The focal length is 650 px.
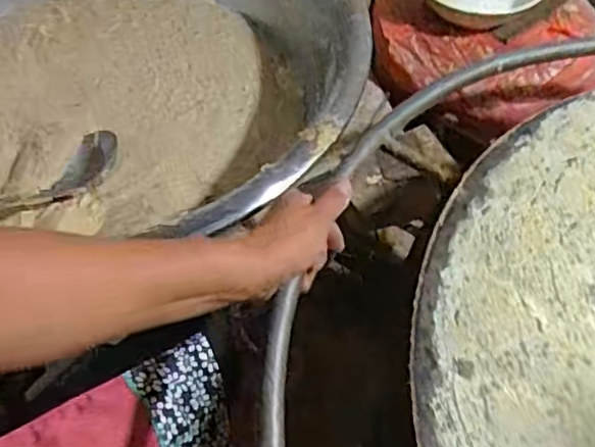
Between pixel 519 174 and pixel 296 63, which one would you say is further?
pixel 296 63

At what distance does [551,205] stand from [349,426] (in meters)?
0.724

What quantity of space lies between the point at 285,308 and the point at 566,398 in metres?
0.202

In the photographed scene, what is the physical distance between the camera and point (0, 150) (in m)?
0.777

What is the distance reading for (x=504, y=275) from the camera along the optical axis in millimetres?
490

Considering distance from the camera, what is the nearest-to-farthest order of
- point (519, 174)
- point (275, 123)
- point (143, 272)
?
point (143, 272) → point (519, 174) → point (275, 123)

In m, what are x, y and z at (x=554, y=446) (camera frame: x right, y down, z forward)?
(0.166, 0.143, 0.426)

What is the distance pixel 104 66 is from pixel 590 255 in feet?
2.068

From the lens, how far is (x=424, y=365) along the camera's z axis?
0.452 m

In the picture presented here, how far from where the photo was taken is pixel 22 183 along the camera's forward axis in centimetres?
74.2

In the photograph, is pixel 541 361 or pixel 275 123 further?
pixel 275 123

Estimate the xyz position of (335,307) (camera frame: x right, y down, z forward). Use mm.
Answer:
(79, 175, 1380)

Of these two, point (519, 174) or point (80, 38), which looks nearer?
point (519, 174)

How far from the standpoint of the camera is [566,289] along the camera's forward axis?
1.600ft

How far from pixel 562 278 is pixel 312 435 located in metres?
0.746

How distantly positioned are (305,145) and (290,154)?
1.8 cm

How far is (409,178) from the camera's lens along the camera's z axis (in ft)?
2.489

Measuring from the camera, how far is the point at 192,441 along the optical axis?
2.048ft

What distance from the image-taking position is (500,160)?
0.552m

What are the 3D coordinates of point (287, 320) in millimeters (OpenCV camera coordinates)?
(-8, 71, 485)

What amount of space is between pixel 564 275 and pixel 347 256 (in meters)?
0.836

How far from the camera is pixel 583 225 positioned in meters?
0.519

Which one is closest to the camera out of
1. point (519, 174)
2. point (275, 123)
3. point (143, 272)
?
point (143, 272)
